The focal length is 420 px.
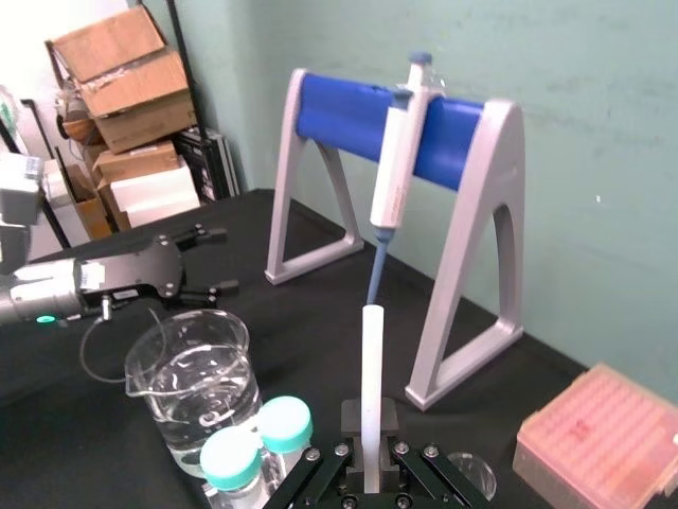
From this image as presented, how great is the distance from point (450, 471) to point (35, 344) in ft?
1.875

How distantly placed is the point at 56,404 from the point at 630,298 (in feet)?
2.541

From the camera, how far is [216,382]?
1.001 ft

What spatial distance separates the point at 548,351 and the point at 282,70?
105.0cm

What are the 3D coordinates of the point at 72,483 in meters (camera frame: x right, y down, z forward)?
(-0.236, 0.194, 0.361)

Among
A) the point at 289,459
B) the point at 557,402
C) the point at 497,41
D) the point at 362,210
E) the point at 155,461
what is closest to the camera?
the point at 289,459

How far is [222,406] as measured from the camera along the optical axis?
1.030ft

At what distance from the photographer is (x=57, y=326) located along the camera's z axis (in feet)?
1.799

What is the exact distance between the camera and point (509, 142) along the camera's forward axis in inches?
12.12

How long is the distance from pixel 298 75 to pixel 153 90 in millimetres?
1314

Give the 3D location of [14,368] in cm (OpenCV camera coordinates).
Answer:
(-38.6, 12.6, 48.6)

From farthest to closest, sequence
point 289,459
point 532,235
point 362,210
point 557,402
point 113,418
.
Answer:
point 362,210
point 532,235
point 113,418
point 557,402
point 289,459

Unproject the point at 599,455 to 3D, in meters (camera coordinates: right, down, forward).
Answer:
(0.185, 0.140, 0.299)

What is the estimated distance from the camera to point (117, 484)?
0.357 metres

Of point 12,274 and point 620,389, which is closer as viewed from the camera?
point 620,389

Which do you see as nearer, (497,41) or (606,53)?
(606,53)

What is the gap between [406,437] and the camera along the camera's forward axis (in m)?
0.377

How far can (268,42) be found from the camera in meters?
1.187

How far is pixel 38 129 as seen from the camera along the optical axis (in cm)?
207.4

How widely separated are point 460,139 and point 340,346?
26.3cm

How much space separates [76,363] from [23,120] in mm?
2146

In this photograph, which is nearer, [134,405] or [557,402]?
[557,402]

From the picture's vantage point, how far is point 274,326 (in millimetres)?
516
